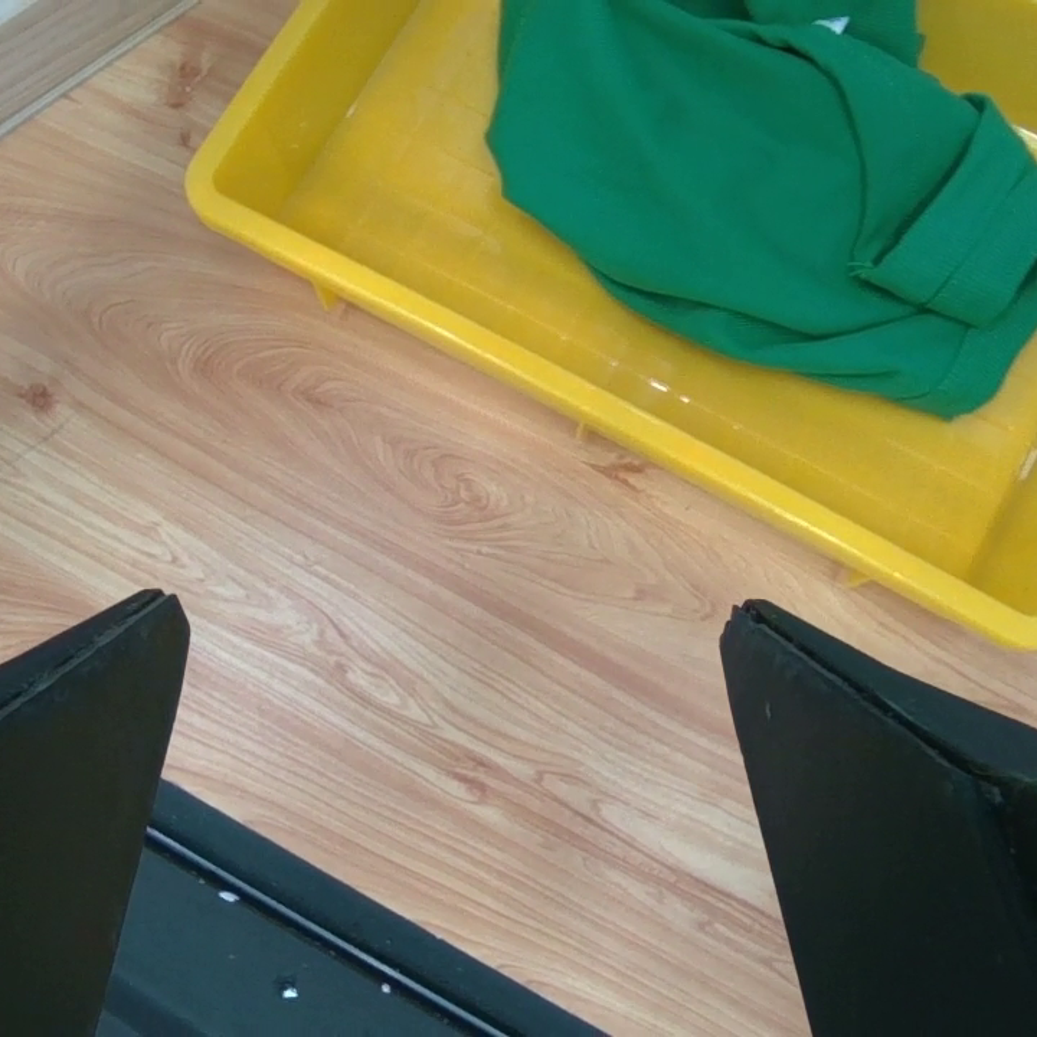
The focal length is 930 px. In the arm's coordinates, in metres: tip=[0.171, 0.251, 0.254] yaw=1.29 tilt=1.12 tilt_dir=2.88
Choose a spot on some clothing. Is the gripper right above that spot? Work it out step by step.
Clothing: pixel (802, 203)
Spot straight below the gripper: (491, 692)
Error right in the picture ≈ 0.129 m
Error up in the picture ≈ 0.186 m
Picture right, in the arm's axes = (cos(yaw), sin(yaw)) = (cos(1.29), sin(1.29)) = (0.277, 0.961)
Picture up, in the arm's axes = (-sin(yaw), cos(yaw)) = (-0.961, 0.277)
Move = error right · picture right + error up · picture up = 0.129 · (0.277, 0.961) + 0.186 · (-0.961, 0.277) = (-0.143, 0.175) m
Goal = tip + move = (0.171, 0.251) + (-0.143, 0.175) = (0.028, 0.426) m
Length of the move = √((-0.143)² + 0.175²) = 0.226 m
Lined up (within 0.02 m)? 0.226 ≥ 0.02, so no
